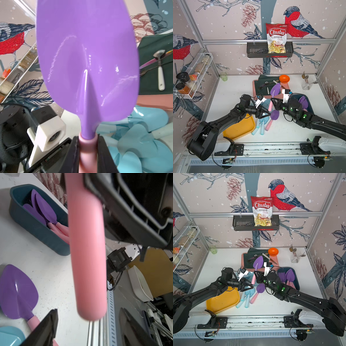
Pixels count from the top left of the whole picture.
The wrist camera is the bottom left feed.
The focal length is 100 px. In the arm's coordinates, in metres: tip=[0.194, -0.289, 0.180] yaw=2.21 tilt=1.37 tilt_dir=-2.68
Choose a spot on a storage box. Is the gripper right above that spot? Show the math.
Storage box: at (35, 228)
Spot straight below the gripper: (27, 340)
Gap right in the picture ≈ -0.095 m (as if seen from straight overhead; perspective puts the point's pixel right of the landing spot)
Gap up in the picture ≈ 0.226 m
Picture right, in the arm's axes = (cos(yaw), sin(yaw)) = (cos(2.21), sin(2.21)) = (-0.597, 0.803)
Picture up, in the arm's axes = (-sin(yaw), cos(yaw)) = (-0.803, -0.597)
Move = gap right × picture right + gap up × picture up = -0.095 × (-0.597, 0.803) + 0.226 × (-0.803, -0.597) = (-0.125, -0.211) m
Goal = tip + move = (0.194, -0.289) + (-0.125, -0.211) = (0.069, -0.500) m
Length of the move = √((-0.125)² + (-0.211)²) = 0.245 m
Lined up (within 0.02 m)? 0.245 ≥ 0.02, so no
